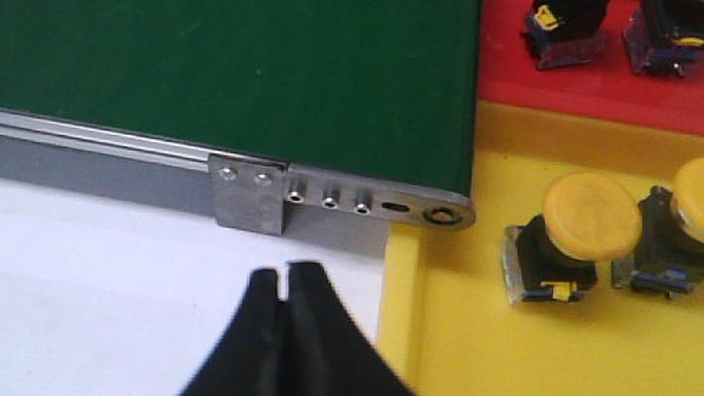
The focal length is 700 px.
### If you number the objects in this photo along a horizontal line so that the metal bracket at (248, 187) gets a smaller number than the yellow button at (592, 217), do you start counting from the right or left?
left

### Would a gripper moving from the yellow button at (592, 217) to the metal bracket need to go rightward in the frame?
no

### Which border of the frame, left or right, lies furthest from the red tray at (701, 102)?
left

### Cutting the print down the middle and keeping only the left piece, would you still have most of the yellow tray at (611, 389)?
no

